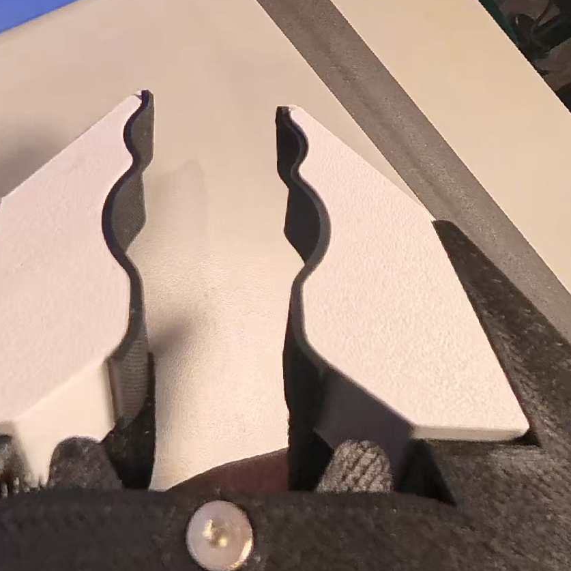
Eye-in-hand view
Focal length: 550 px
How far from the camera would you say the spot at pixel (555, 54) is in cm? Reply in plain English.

That's 236.2cm.

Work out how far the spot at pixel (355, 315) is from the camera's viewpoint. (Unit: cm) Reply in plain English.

The spot at pixel (355, 315) sits about 8.2cm away.

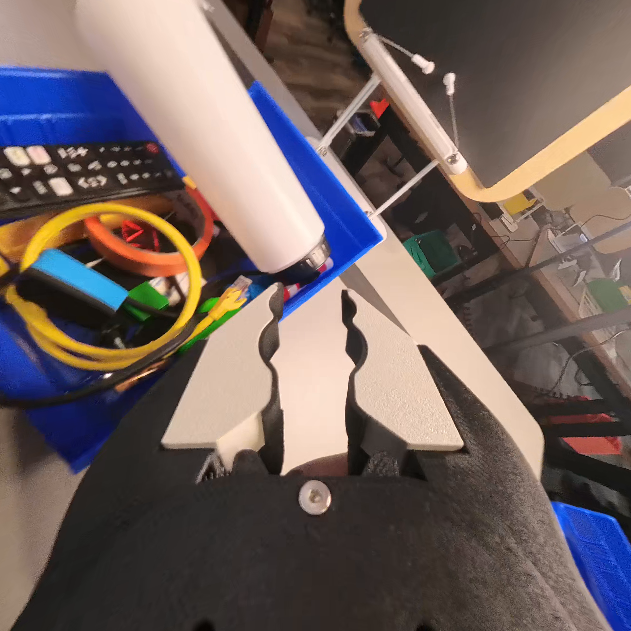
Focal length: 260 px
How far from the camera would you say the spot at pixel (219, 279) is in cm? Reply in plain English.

That's 26.8cm.

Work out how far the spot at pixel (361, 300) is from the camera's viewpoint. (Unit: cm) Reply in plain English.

The spot at pixel (361, 300) sits about 11.9cm away.

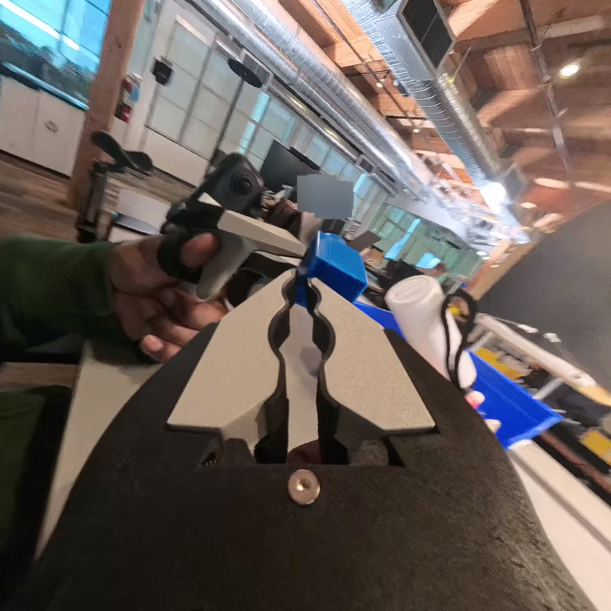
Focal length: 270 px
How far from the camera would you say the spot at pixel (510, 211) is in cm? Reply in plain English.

That's 451.5cm.

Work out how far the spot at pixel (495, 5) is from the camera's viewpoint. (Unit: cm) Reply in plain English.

The spot at pixel (495, 5) sits about 237.7cm away.

